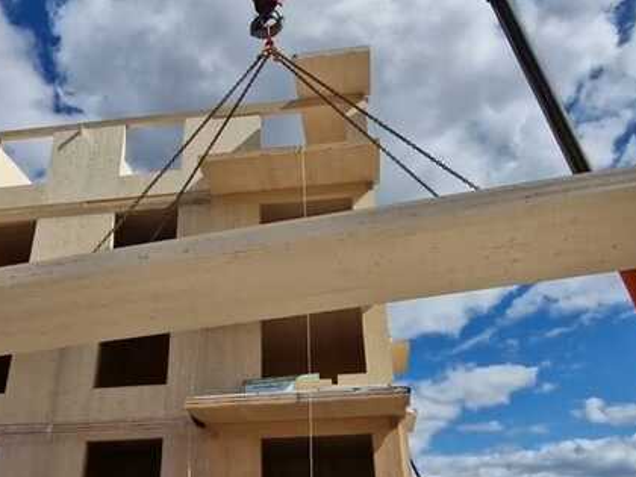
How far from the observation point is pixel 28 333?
26.0 feet

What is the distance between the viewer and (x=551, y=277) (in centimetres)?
796

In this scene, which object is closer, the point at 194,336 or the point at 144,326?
the point at 144,326

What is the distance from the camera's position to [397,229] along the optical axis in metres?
6.26

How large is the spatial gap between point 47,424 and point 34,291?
22.5 feet

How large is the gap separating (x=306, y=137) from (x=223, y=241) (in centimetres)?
974

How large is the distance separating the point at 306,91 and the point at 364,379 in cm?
664

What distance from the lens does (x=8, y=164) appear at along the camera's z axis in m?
16.7

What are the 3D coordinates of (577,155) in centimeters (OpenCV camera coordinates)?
(383, -123, 980)

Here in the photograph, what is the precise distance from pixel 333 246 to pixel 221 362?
697 cm

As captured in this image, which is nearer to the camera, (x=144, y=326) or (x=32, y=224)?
(x=144, y=326)

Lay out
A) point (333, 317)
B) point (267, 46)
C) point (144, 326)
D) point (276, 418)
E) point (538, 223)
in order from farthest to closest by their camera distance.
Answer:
point (333, 317) → point (276, 418) → point (267, 46) → point (144, 326) → point (538, 223)

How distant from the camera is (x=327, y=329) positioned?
50.4 feet

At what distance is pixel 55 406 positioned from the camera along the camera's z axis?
12.6 meters

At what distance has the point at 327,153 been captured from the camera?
13370 millimetres

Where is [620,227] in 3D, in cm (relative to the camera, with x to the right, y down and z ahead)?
(312, -11, 687)

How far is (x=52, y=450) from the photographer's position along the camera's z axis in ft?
39.9

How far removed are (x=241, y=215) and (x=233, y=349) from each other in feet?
10.2

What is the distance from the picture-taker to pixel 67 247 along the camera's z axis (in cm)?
1435

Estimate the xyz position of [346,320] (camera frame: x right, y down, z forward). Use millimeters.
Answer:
(628, 1880, 14804)

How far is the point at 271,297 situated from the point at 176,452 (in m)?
5.76

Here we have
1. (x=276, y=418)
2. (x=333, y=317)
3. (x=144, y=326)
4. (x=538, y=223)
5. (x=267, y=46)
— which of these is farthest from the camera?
(x=333, y=317)

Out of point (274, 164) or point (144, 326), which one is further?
point (274, 164)
